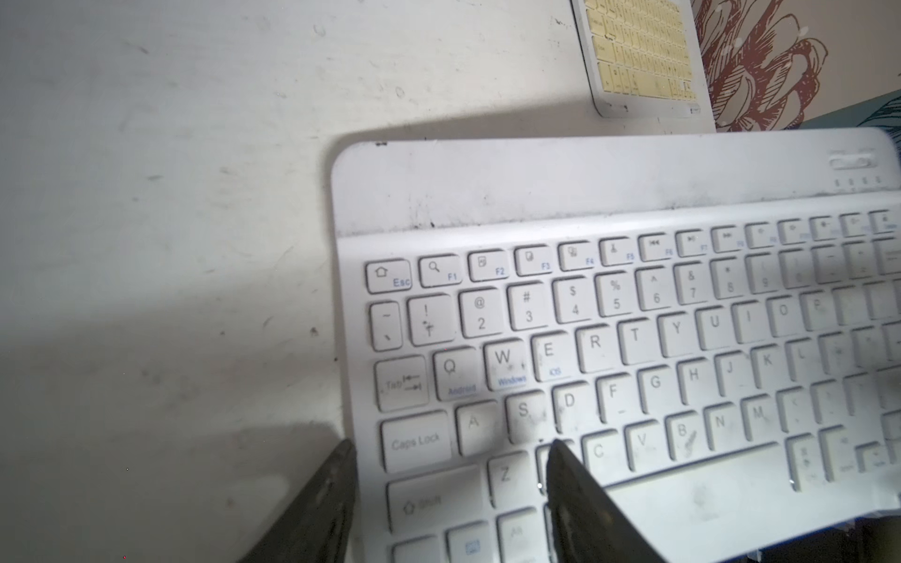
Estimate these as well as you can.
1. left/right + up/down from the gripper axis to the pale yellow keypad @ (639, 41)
right 16 cm; up 13 cm
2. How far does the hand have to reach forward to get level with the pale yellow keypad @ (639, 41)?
26 cm
